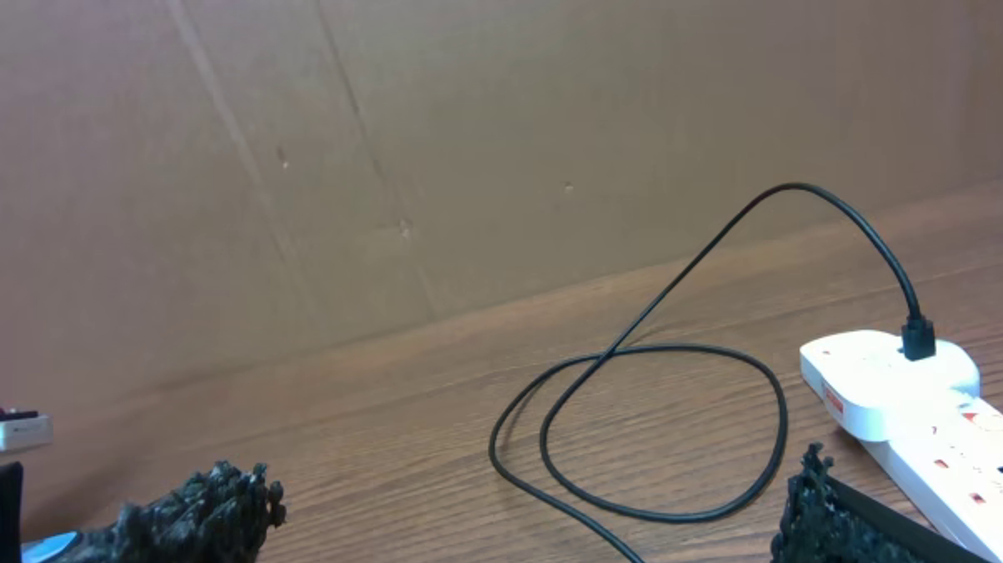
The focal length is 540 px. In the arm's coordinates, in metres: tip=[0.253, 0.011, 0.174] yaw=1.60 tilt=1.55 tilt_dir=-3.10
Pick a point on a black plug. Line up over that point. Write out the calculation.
Black plug: pixel (920, 338)
Spot straight below the gripper: below the picture
Offset right in the picture ≈ 0.195 m
Offset up in the picture ≈ 0.204 m
Picture right, in the arm's axes = (cos(yaw), sin(yaw)) = (cos(1.60), sin(1.60)) = (-0.029, 1.000)
Picture up, in the arm's axes = (-sin(yaw), cos(yaw)) = (-1.000, -0.029)
Move = offset right × picture right + offset up × picture up = 0.195 × (-0.029, 1.000) + 0.204 × (-1.000, -0.029) = (-0.210, 0.189) m
New position = tip + move = (0.253, 0.011) + (-0.210, 0.189) = (0.043, 0.200) m
Distance to move = √((-0.210)² + 0.189²) = 0.283 m
Lined up before the move (within 0.02 m)? 0.283 ≥ 0.02, so no
